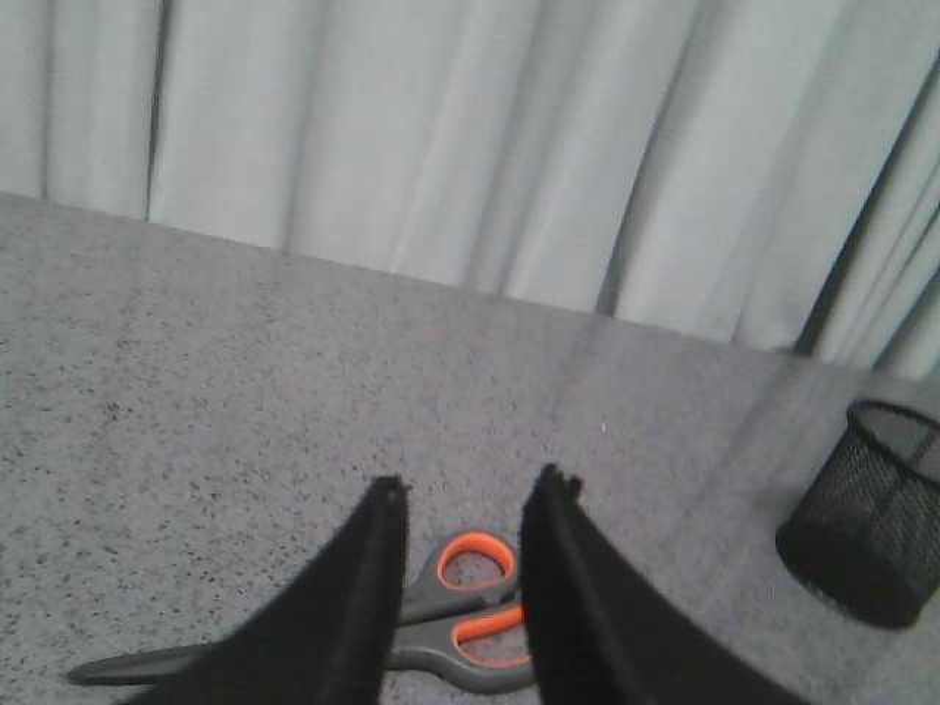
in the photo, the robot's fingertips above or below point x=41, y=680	above
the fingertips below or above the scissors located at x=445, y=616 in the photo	above
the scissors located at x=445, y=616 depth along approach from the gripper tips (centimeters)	14.6
